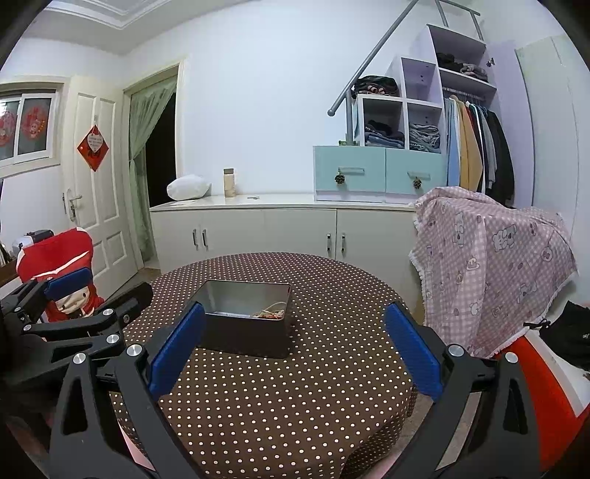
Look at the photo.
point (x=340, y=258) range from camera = 1131 millimetres.
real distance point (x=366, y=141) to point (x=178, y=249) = 1242 millimetres.
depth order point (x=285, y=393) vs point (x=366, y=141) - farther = Point (x=366, y=141).
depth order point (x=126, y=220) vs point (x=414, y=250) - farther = Point (x=126, y=220).
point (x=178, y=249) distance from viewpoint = 1276 millimetres.
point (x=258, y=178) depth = 1545 millimetres.
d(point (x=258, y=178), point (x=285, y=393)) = 1479 millimetres.
